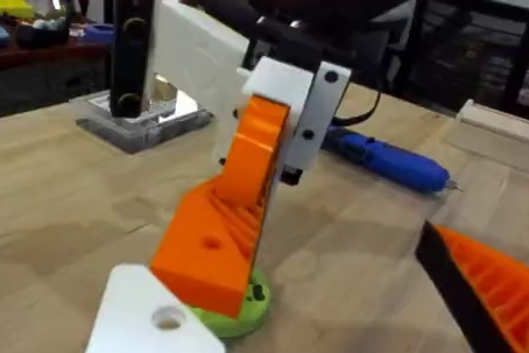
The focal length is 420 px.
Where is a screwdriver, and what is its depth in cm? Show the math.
Location: (392, 162)
Endpoints: (386, 177), (398, 148)
Span in the image = √((398 - 386)² + (177 - 148)²) = 31 px
Real span ≈ 4.3 cm
Distance from the camera = focal length · real span / span in the image = 420 · 4.3 / 31 = 58.3 cm
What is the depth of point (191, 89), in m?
0.31
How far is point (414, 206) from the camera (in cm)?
55.8
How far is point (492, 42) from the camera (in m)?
1.64
